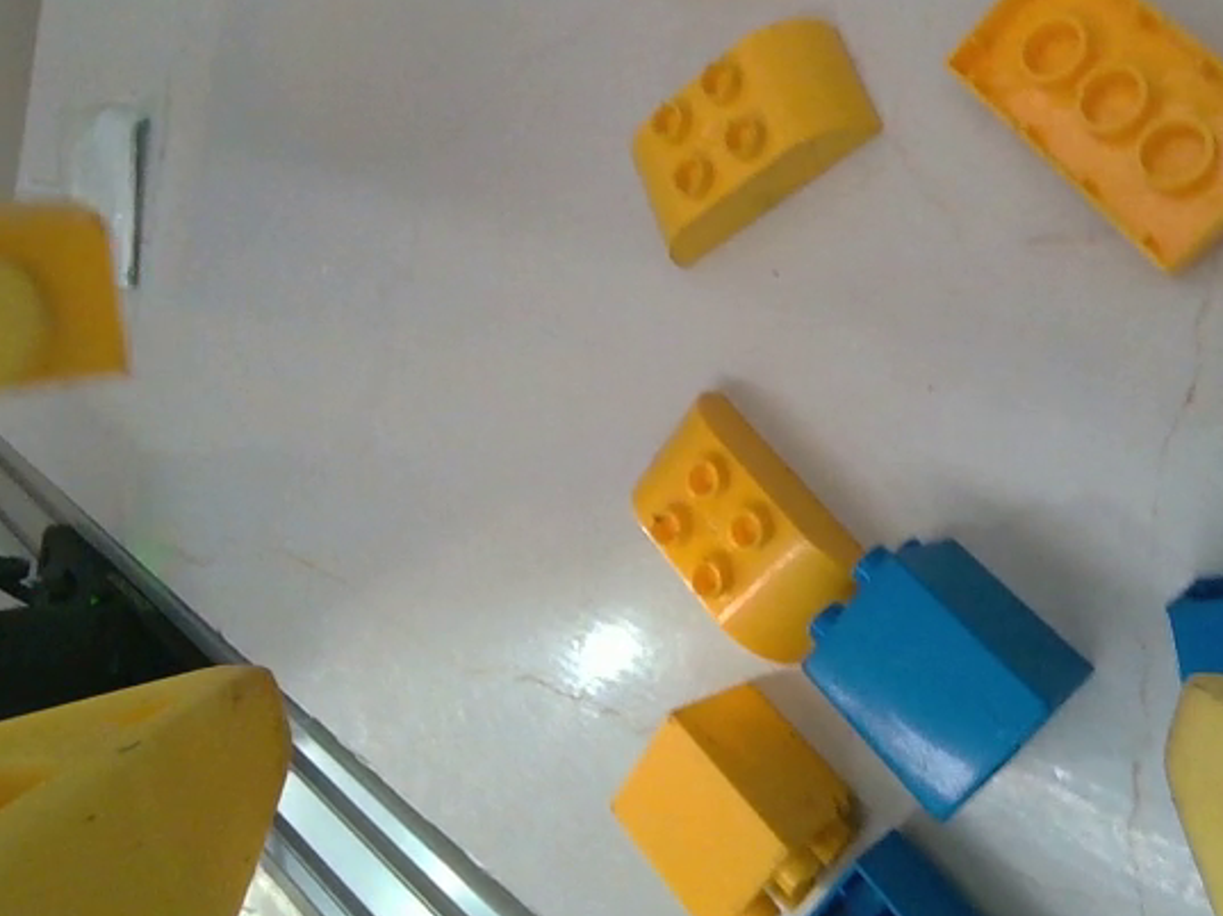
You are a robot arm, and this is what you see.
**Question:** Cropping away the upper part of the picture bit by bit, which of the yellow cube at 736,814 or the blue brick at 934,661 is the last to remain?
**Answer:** the yellow cube

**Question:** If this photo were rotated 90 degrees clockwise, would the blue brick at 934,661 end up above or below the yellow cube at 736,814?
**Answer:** below

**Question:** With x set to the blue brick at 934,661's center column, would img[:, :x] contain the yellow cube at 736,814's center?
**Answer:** yes

